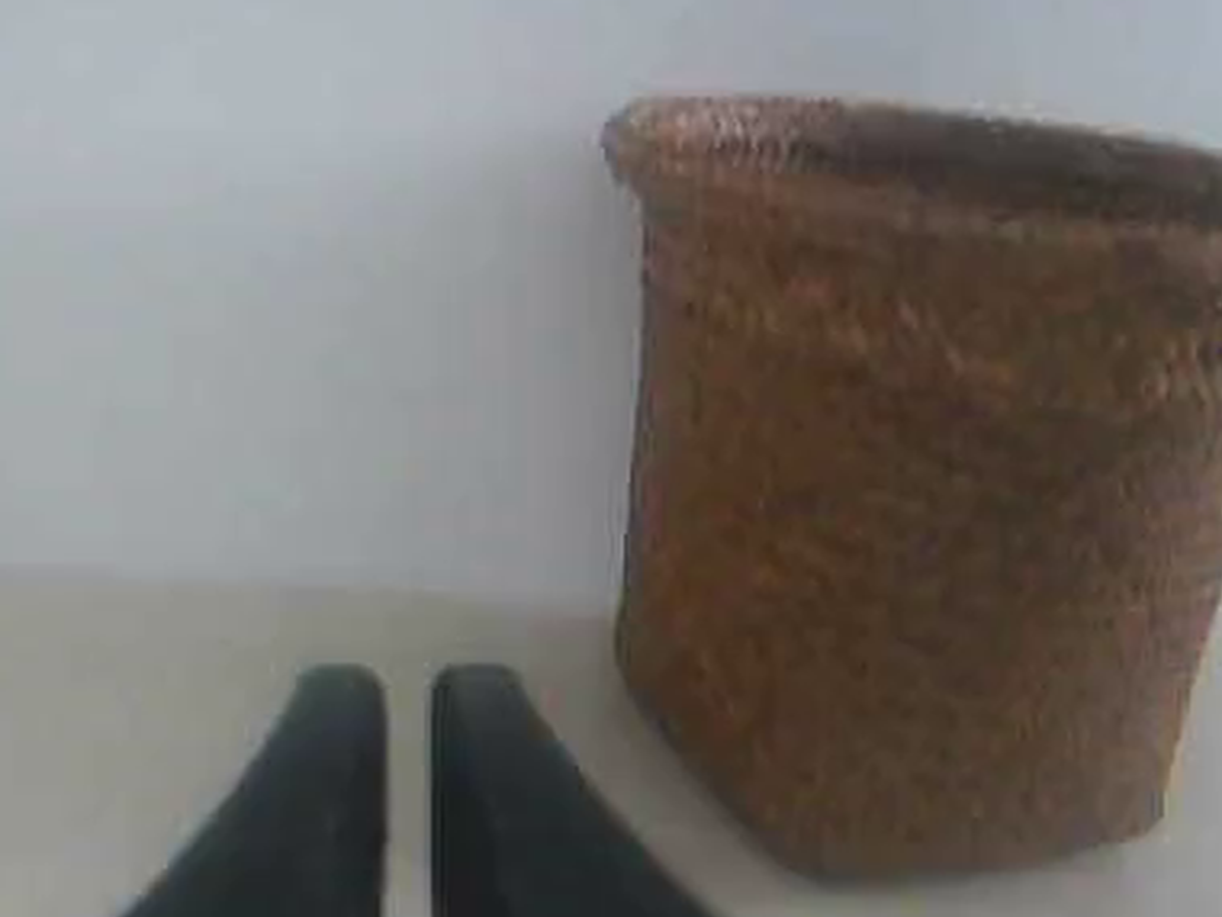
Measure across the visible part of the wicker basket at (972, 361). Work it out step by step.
Physical size: about 30.1 cm
Opposite edges: (998, 123), (998, 863)
Apparent size = 863 - 123 = 740 px
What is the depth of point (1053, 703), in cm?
53.1
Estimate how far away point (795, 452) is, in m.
0.51
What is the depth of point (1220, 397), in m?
0.49
